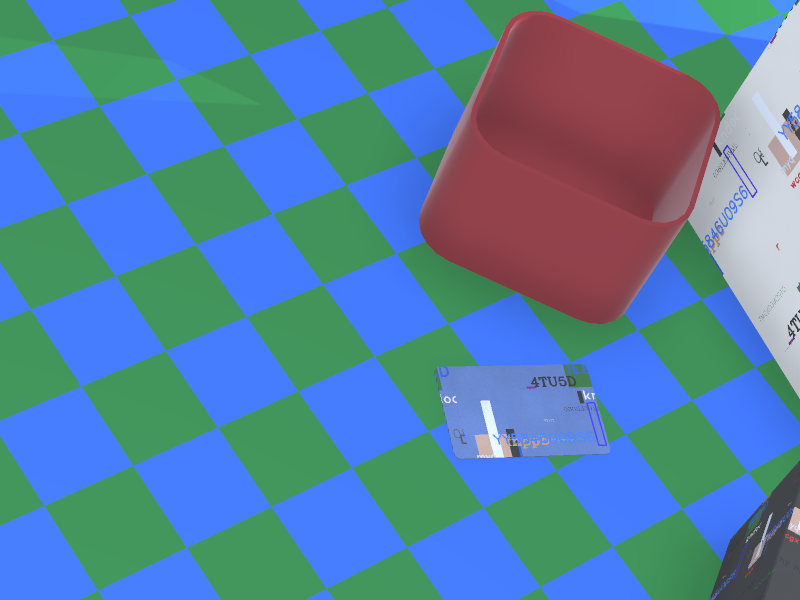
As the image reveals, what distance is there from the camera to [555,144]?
119.7 centimetres

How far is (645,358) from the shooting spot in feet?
3.717

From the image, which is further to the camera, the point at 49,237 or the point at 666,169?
the point at 666,169

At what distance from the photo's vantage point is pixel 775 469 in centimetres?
111.6

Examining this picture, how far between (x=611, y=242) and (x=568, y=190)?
0.039 meters

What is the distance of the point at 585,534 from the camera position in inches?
41.68

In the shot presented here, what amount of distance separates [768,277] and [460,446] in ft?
0.674

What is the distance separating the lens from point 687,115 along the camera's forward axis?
3.763ft

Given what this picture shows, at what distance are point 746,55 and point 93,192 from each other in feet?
1.402

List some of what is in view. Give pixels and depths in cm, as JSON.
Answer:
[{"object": "card", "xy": [521, 411], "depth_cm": 108.9}]

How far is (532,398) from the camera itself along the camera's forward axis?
1.095 meters

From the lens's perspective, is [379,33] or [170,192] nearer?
[170,192]

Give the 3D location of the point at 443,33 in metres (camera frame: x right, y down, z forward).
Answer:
(0.025, -0.153, 1.224)

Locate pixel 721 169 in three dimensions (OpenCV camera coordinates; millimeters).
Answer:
(175, -71, 1160)

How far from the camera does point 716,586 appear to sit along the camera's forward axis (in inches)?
41.60

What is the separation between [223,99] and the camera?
1.149 meters

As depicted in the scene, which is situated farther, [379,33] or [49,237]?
[379,33]

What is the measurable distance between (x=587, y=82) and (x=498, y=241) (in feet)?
0.368
